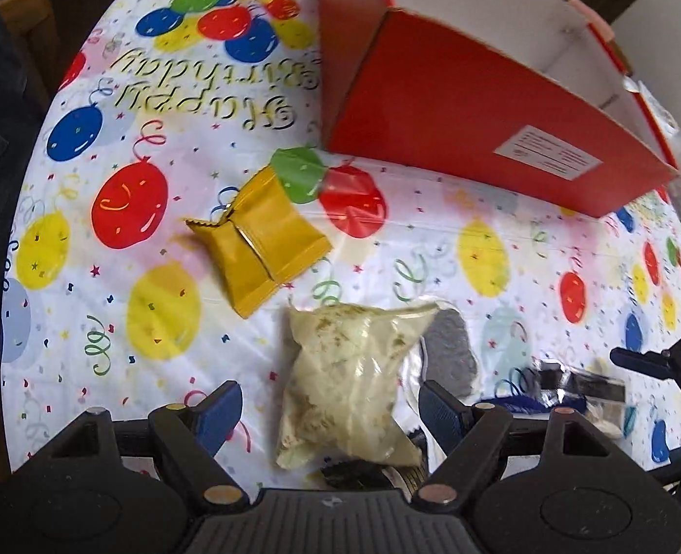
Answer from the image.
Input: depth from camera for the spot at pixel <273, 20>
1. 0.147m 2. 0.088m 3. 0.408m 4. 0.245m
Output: 4
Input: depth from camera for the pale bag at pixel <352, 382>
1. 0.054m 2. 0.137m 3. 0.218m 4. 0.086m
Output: 2
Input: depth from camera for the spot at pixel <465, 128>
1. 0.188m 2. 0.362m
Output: 1
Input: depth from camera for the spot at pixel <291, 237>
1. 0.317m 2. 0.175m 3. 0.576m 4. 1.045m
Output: 2
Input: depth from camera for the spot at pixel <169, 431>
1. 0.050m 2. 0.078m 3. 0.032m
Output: 2
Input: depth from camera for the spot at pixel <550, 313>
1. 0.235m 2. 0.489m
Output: 1
